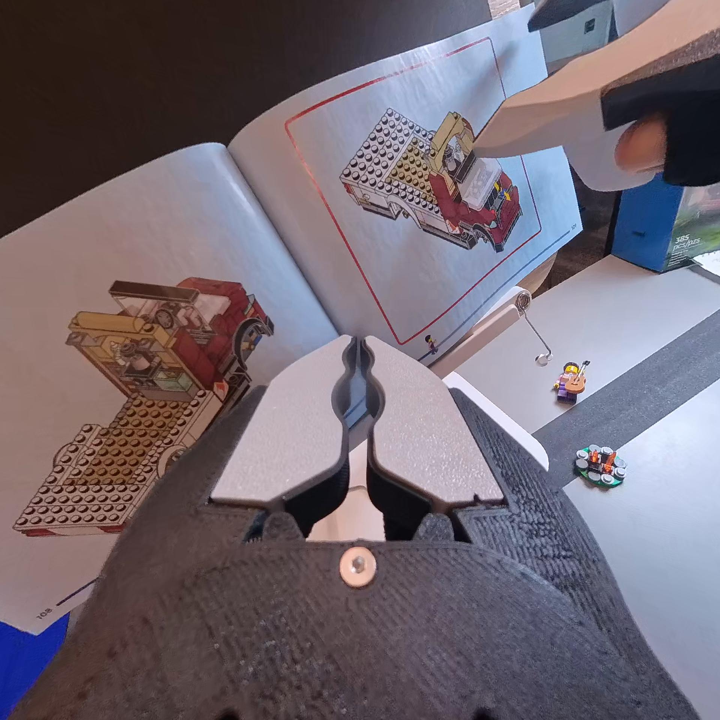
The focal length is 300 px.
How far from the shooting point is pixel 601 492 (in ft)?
0.763

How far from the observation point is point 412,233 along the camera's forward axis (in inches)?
5.72

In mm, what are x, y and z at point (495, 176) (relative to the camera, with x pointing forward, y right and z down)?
(155, 69, -94)

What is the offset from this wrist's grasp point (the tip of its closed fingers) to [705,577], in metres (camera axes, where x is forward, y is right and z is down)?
(0.040, 0.211, 0.141)

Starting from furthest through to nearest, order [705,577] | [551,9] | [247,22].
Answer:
[705,577]
[551,9]
[247,22]

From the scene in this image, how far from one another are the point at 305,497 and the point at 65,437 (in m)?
0.117

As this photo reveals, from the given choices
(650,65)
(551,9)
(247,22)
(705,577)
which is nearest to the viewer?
(650,65)

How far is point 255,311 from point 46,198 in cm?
7.9

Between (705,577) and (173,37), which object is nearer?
(173,37)

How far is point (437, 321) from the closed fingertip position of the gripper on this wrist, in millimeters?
46

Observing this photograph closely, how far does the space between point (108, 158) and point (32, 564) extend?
166mm

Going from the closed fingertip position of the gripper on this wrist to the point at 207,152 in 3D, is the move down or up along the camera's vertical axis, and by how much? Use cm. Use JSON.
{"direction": "up", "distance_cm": 6.8}

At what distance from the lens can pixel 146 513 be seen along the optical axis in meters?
0.061

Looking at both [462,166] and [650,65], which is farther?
[462,166]

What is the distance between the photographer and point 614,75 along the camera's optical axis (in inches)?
3.86

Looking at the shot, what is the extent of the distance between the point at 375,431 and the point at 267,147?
4.67 inches

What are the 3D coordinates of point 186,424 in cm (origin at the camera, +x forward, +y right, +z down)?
(13.1, -7.5, 2.8)

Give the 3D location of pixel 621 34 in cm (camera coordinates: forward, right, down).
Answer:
(14.6, 12.7, -15.8)

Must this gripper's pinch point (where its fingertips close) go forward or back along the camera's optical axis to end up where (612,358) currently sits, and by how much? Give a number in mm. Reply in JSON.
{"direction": "forward", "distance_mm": 164}

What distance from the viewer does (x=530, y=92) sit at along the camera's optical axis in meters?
0.119

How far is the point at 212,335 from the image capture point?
0.411 ft

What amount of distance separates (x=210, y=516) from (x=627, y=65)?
0.174 metres

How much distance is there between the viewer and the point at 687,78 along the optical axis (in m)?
0.087

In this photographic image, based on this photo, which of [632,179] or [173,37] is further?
[632,179]

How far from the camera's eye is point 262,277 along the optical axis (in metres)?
0.127

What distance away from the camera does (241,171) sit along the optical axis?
0.120 m

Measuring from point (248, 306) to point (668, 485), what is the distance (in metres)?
0.310
